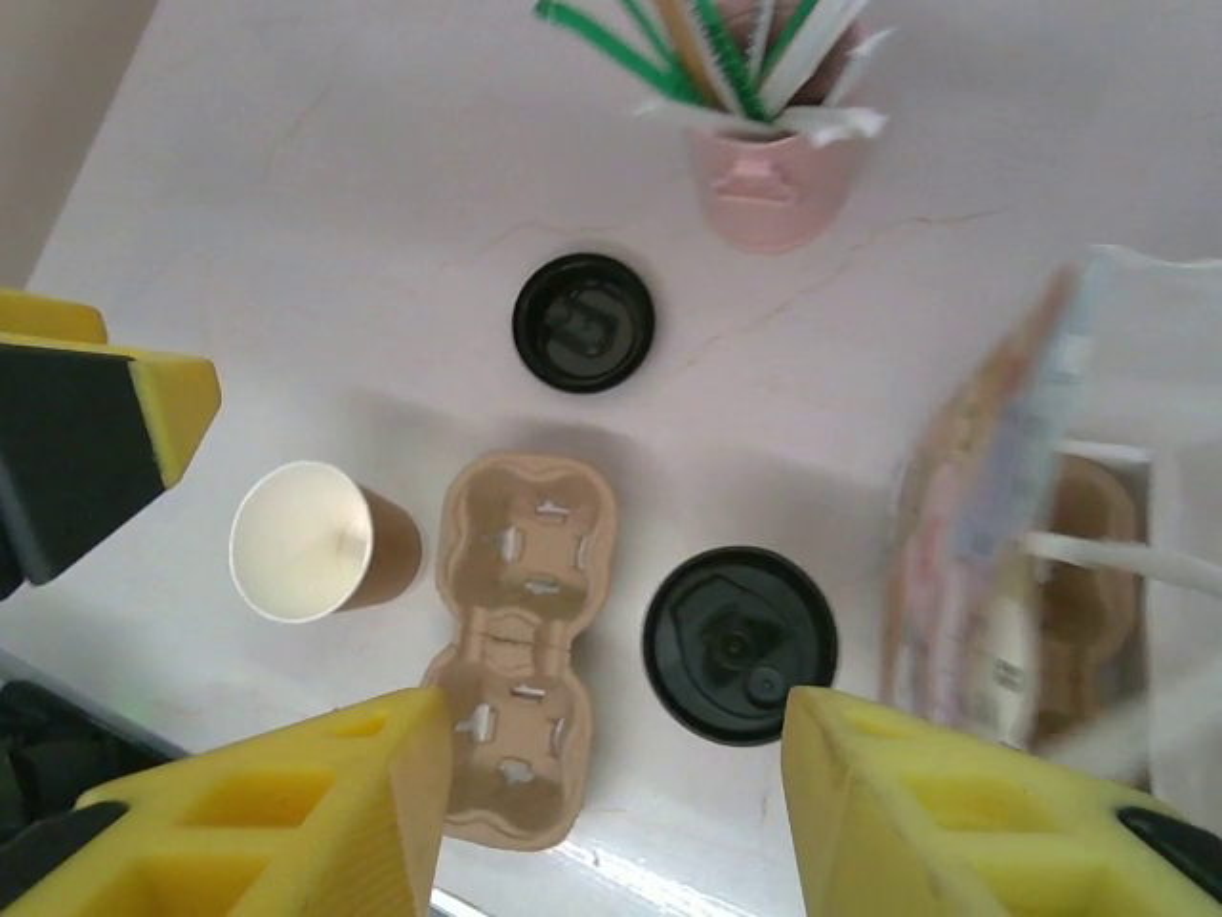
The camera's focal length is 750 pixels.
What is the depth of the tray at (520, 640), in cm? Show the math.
Actual size ≈ 21.1 cm
Edge pixels: (491, 846), (537, 455)
Size in the image = sqrt((537 - 491)^2 + (846 - 455)^2) = 394 px
Depth = focal length * actual size / size in the image = 750 * 21.1 / 394 = 40.2 cm
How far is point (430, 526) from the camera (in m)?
0.485
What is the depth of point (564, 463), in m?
0.425
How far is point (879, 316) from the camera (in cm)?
44.4
